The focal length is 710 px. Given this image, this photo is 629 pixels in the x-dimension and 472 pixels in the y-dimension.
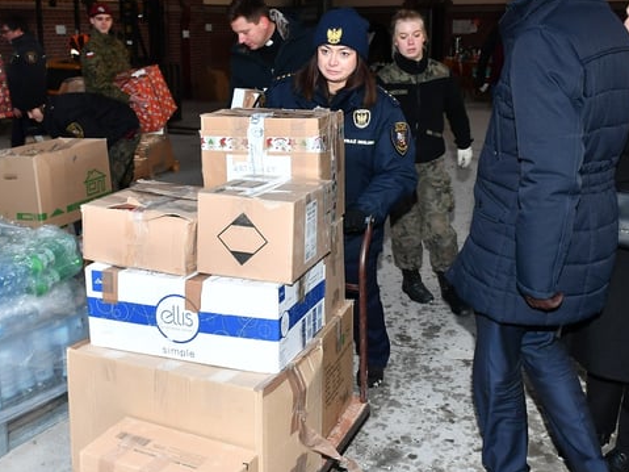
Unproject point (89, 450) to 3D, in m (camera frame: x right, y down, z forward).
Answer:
(-0.58, 0.55, 1.88)

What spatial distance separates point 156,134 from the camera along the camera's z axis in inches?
283

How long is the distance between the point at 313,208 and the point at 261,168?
298 mm

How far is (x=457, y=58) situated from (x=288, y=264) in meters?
14.9

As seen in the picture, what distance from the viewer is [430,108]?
3850mm

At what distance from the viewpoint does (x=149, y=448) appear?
6.22 ft

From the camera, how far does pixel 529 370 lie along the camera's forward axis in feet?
7.25

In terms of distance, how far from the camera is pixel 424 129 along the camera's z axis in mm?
3855

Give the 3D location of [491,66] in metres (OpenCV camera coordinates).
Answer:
(2.89, -2.77, 11.52)

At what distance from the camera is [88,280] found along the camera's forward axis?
6.76 feet

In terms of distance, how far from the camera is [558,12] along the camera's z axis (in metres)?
1.82

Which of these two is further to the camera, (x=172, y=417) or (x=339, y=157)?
(x=339, y=157)

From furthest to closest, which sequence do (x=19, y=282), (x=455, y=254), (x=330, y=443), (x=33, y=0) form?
(x=33, y=0) → (x=455, y=254) → (x=19, y=282) → (x=330, y=443)

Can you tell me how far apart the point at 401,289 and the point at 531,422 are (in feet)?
5.05

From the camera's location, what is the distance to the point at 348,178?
2789 mm

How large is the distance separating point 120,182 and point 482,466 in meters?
3.73

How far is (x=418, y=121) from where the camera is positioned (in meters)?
3.83

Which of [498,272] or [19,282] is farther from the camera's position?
[19,282]

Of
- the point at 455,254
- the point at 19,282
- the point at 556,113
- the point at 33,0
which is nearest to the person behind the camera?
the point at 556,113

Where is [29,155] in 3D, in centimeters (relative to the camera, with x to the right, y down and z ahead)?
(-157, -44, 390)

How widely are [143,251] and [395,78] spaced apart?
2242 millimetres

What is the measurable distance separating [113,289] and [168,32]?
1320 cm

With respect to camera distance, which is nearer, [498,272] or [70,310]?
[498,272]
